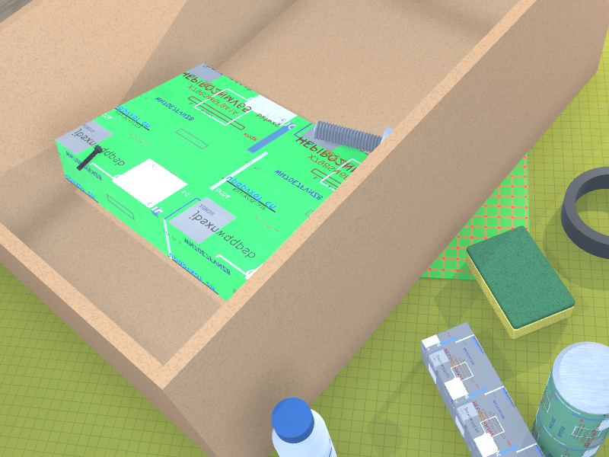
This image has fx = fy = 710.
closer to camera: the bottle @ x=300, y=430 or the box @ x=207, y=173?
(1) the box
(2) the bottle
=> 2
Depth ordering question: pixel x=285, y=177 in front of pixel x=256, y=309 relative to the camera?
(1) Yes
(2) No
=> 2
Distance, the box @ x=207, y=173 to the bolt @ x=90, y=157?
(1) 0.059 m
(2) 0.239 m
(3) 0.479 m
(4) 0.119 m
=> 4
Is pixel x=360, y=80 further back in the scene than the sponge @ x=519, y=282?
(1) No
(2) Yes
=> 2
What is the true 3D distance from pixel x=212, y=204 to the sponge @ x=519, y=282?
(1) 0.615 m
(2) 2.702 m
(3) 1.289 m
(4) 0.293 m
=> 4
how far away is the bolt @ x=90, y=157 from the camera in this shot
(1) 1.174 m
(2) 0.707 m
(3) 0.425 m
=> 2
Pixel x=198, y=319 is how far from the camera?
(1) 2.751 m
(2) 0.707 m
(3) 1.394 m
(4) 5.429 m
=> 2
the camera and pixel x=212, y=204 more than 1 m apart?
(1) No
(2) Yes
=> 1
